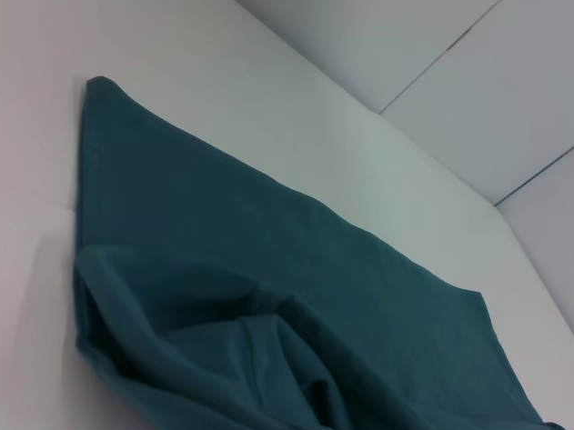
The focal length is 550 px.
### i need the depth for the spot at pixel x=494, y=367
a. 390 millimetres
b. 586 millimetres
b

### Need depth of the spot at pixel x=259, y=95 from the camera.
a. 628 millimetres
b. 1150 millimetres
a

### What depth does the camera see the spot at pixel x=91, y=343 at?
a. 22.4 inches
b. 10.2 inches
b

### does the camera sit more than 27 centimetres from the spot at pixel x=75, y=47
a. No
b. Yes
b

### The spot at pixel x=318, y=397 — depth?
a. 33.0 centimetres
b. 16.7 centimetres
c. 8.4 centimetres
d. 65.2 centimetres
a

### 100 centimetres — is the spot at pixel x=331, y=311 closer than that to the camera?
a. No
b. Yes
b

